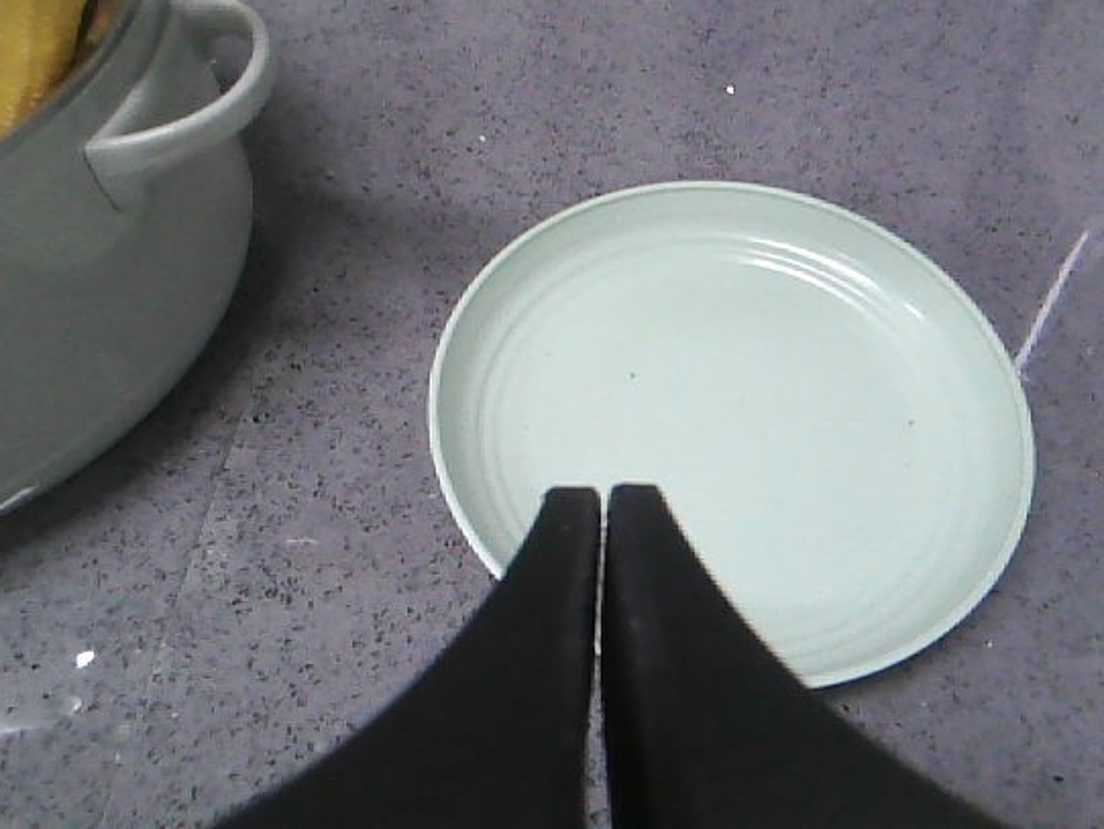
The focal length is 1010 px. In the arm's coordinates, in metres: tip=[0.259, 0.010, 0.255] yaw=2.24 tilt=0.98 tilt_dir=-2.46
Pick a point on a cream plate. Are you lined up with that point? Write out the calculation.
Cream plate: pixel (740, 349)
Where the gripper would land, going straight down: (602, 827)
Offset right in the image ≈ 0.049 m
Offset up in the image ≈ 0.157 m
Image right, in the arm's axes = (cos(yaw), sin(yaw)) = (cos(2.24), sin(2.24)) = (-0.620, 0.784)
Image up, in the arm's axes = (-sin(yaw), cos(yaw)) = (-0.784, -0.620)
Move = offset right × image right + offset up × image up = 0.049 × (-0.620, 0.784) + 0.157 × (-0.784, -0.620) = (-0.153, -0.059) m
Goal = tip + move = (0.259, 0.010) + (-0.153, -0.059) = (0.106, -0.049) m
Distance to move = √((-0.153)² + (-0.059)²) = 0.164 m
Lined up (within 0.02 m)? 0.164 ≥ 0.02, so no
